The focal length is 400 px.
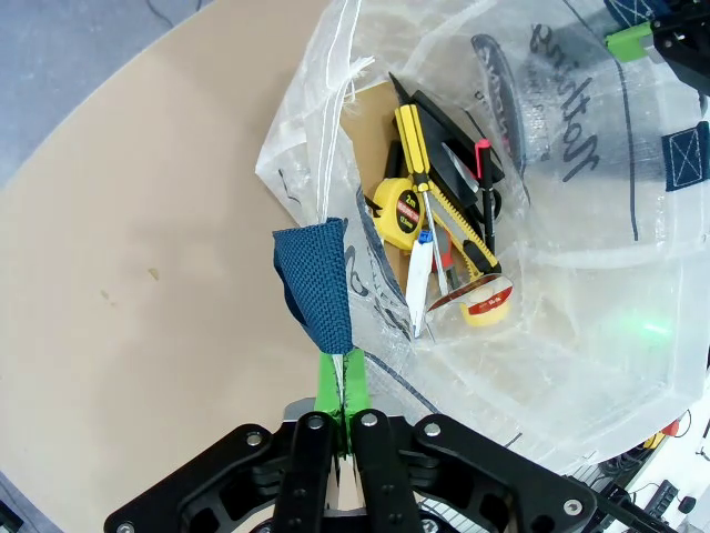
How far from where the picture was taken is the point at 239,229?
1.209 feet

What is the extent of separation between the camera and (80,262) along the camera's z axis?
13.12 inches

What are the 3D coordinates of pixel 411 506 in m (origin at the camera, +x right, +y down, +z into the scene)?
(0.010, 0.046, 0.074)

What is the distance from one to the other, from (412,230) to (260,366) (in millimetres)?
218

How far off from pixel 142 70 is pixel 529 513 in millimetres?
448

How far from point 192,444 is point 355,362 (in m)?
0.334

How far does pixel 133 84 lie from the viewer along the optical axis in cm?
32.2

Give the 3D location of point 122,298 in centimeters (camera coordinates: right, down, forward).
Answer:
(-23.9, 1.2, 34.9)

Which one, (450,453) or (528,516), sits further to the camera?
(450,453)

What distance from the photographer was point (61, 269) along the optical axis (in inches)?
12.93

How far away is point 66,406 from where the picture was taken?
0.343m

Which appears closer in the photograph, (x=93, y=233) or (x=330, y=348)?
(x=330, y=348)

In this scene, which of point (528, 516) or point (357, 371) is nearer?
point (528, 516)

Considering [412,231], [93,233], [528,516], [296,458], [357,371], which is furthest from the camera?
[93,233]

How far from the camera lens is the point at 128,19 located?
92.3 cm

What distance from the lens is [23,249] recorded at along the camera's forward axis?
0.313 metres

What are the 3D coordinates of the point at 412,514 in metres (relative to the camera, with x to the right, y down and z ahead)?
(0.010, 0.047, 0.072)

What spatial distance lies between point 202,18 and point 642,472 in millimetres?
1176

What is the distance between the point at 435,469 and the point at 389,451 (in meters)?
0.018

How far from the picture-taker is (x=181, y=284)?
0.362 meters

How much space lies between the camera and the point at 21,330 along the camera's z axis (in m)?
0.321

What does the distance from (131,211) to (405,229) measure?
0.876ft

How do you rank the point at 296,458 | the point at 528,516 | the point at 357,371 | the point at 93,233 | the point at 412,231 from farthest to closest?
the point at 93,233
the point at 412,231
the point at 357,371
the point at 296,458
the point at 528,516
